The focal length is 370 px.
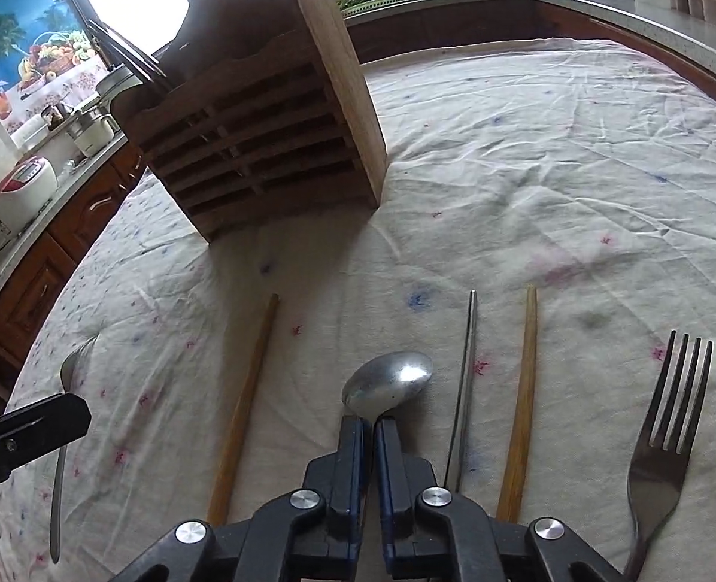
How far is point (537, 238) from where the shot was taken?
0.163 m

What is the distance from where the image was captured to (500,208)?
185 mm

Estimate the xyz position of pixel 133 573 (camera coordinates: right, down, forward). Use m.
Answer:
(-0.044, 0.052, 0.044)

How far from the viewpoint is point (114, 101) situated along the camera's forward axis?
0.185m

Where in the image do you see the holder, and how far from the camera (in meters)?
(260, 136), 0.198 meters

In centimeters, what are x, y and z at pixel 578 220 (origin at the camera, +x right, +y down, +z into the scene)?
(11.1, -3.9, 16.1)

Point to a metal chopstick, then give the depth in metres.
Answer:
(467, 364), 0.133 metres

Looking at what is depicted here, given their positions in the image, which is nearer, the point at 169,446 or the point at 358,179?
the point at 169,446

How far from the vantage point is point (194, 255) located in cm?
26.2

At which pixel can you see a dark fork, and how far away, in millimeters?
(667, 436), 84 millimeters

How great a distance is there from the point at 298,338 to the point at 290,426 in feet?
0.144

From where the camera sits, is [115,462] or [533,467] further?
[115,462]

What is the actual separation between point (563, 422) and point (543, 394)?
1.3 cm

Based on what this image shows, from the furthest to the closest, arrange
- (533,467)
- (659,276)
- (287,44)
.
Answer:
(287,44), (659,276), (533,467)

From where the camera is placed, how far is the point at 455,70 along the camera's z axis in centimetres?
37.0

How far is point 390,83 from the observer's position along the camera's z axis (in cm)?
39.2

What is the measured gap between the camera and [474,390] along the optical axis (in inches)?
4.91

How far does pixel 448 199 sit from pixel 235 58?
5.64 inches

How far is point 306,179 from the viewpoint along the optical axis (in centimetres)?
21.8

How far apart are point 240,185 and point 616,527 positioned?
0.259 m
